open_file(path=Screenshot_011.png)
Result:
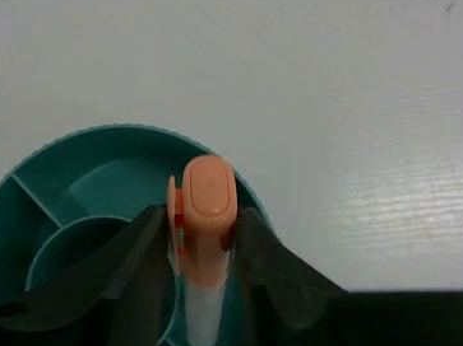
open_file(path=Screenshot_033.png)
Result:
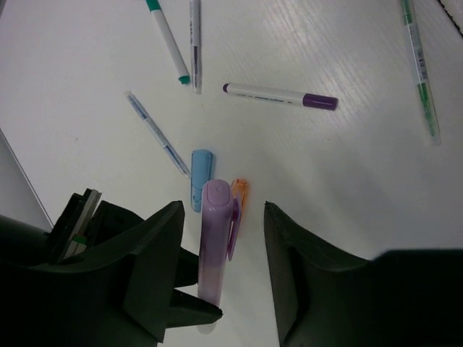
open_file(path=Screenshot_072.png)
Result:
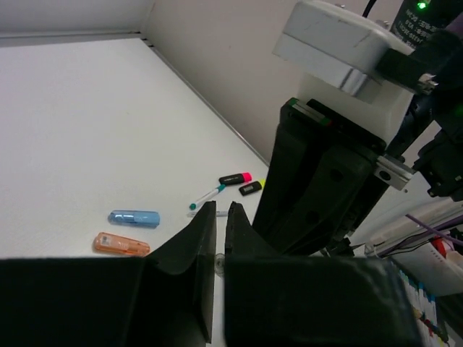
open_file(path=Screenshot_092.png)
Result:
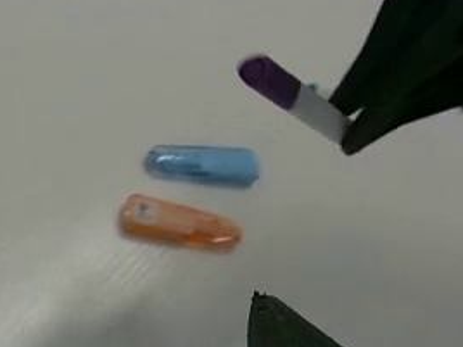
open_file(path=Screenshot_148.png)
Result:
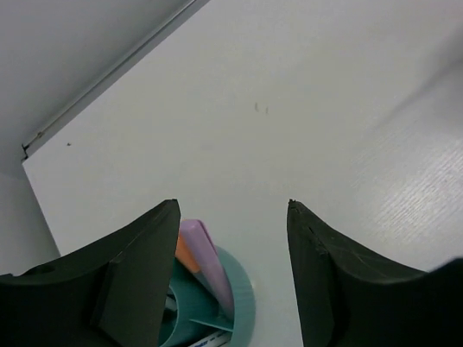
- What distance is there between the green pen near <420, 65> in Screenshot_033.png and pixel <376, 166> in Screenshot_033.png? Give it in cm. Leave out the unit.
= 9.2
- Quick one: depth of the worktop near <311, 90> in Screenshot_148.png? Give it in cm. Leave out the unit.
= 44.1
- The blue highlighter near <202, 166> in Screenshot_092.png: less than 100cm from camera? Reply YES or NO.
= YES
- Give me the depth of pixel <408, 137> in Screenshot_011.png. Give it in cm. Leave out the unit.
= 32.0
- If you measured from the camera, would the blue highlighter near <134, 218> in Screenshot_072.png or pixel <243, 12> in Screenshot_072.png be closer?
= blue highlighter near <134, 218> in Screenshot_072.png
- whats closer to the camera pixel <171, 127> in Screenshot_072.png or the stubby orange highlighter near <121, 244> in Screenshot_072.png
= stubby orange highlighter near <121, 244> in Screenshot_072.png
